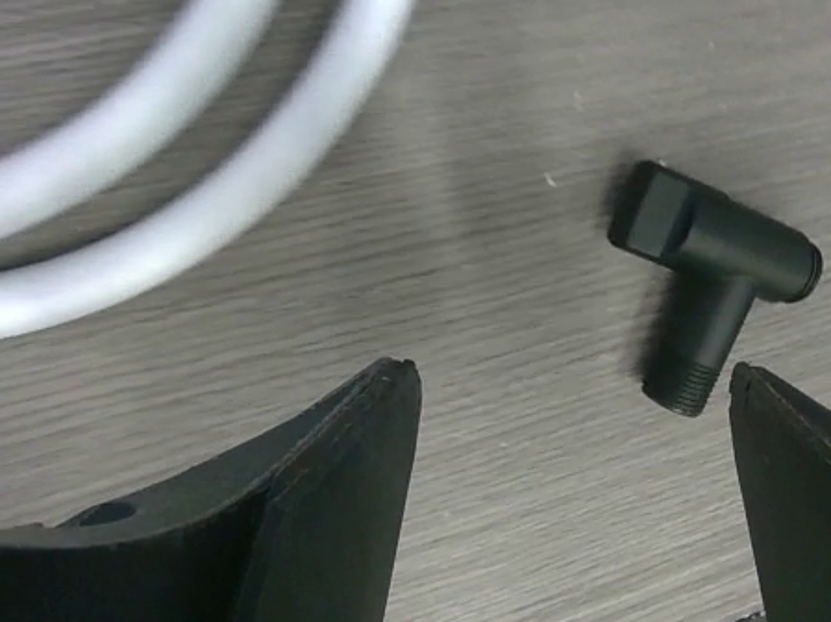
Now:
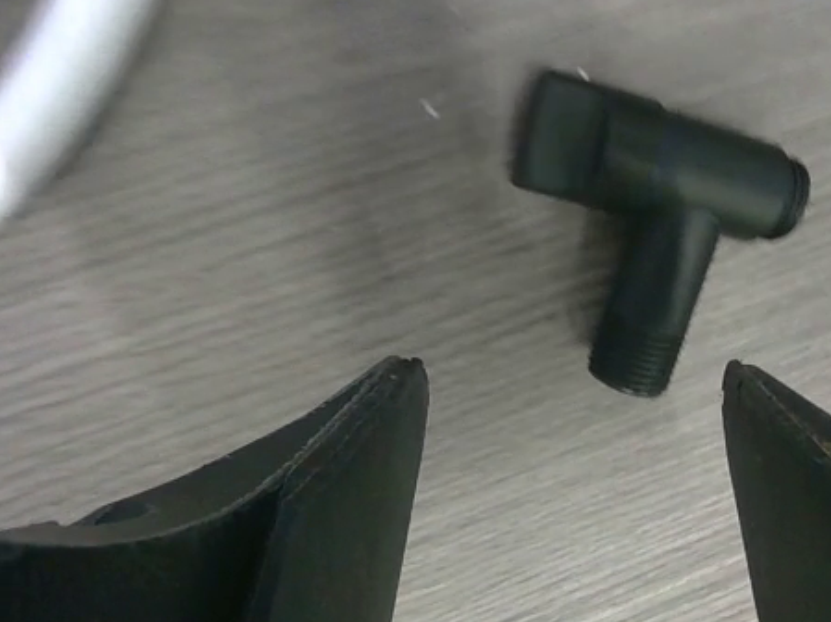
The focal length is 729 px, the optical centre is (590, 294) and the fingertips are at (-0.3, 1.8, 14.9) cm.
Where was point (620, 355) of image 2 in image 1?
[671, 382]
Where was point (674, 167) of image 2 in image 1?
[733, 242]
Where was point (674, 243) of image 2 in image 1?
[721, 298]
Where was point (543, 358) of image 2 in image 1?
[605, 380]
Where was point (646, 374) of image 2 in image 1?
[690, 398]
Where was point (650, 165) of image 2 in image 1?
[718, 239]
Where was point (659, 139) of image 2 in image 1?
[727, 222]
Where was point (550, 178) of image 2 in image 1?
[646, 243]
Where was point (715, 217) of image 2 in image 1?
[755, 281]
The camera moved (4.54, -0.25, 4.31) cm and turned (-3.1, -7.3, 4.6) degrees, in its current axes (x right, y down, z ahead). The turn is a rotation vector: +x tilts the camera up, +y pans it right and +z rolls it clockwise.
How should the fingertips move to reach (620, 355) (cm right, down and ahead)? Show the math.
In image 1: (671, 382)
Lens distortion: small
Corrected for the turn = (671, 382) rotated by (3.1, 7.3, -4.6) degrees = (772, 333)
Disparity in x = 772 − 620 = 152 px
Pixels from centre = 772 − 590 = 182 px
Depth = (focal length × move right − pixels from centre × move ahead) / disparity = (729 × 4.54 − 182 × 4.31) / 152 = (3309.66 − 784.42) / 152 = 2525.24 / 152 = 16.6 cm
Right of the camera = (x − centre x) × depth / focal length = (620 − 590) × 16.6 / 729 = 0.7 cm
Down from the camera = (y − centre y) × depth / focal length = (355 − 294) × 16.6 / 729 = 1.4 cm
From the fingertips = (right, down, depth) − fingertips = (0.7, 1.4, 16.6) − (-0.3, 1.8, 14.9) = (1.0, -0.4, 1.7) cm
Between the fingers? maybe
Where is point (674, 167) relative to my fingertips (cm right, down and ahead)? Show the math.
In image 1: (733, 242)
Lens distortion: small
Corrected for the turn = (733, 242) rotated by (3.1, 7.3, -4.6) degrees = (827, 184)
Disparity in x = 827 − 674 = 153 px
Pixels from centre = 827 − 590 = 237 px
Depth = (focal length × move right − pixels from centre × move ahead) / disparity = (729 × 4.54 − 237 × 4.31) / 153 = (3309.66 − 1021.47) / 153 = 2288.19 / 153 = 15.0 cm
Right of the camera = (x − centre x) × depth / focal length = (674 − 590) × 15.0 / 729 = 1.7 cm
Down from the camera = (y − centre y) × depth / focal length = (167 − 294) × 15.0 / 729 = -2.6 cm
From the fingertips = (right, down, depth) − fingertips = (1.7, -2.6, 15.0) − (-0.3, 1.8, 14.9) = (2.0, -4.4, 0.1) cm
Between the fingers? no
